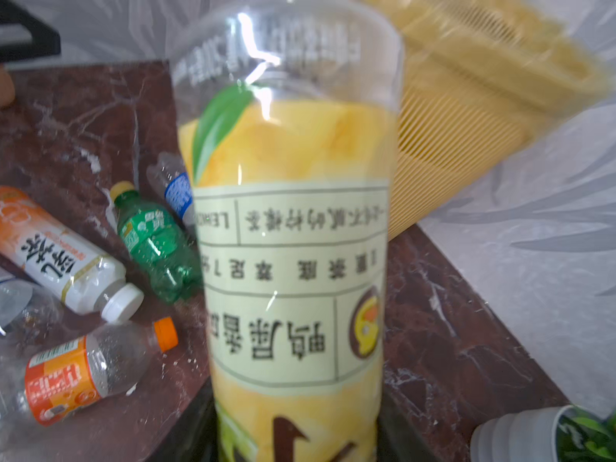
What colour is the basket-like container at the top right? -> Yellow
If I'm looking through this camera, how far away is the spot at pixel x=80, y=222? -> 31.4 cm
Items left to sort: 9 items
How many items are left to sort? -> There are 9 items left to sort.
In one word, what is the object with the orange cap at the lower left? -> Bottle
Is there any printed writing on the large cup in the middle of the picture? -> Yes, there is.
How far away does the yellow label located at x=289, y=260 sit from the point where this was shot? -> 5.5 cm
From the camera, how far is the yellow bin located at x=469, y=100? -> 22.4 cm
